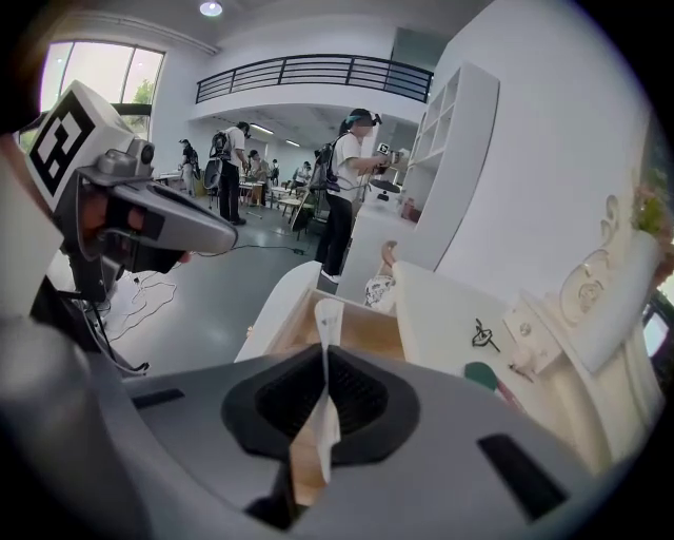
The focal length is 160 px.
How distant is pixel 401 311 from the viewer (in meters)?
0.249

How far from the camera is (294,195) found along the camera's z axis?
2798 mm

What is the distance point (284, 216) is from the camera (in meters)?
3.097

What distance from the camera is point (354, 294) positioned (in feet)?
3.882

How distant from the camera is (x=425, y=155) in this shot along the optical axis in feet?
3.553

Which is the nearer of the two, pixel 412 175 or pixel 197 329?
pixel 197 329

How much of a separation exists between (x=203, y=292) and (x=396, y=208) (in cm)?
201.6

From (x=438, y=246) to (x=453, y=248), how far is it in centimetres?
9.2

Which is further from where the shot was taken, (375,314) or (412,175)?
(412,175)

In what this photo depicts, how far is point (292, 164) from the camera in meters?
3.542

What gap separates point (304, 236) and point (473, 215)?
2105mm

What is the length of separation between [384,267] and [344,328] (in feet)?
2.365

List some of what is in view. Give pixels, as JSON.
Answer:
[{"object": "ceiling lamp", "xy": [211, 7]}, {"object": "white strip", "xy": [328, 312]}, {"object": "glaring window", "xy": [101, 74]}]

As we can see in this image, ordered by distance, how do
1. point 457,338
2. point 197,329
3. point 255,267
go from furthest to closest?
point 255,267, point 197,329, point 457,338

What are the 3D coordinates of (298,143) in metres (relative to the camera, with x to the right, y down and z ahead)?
(-0.744, -3.101, 3.314)

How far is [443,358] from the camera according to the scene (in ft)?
0.552

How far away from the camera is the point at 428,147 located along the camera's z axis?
3.418 feet

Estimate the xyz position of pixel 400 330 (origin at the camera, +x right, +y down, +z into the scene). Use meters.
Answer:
(0.113, 0.096, 0.227)
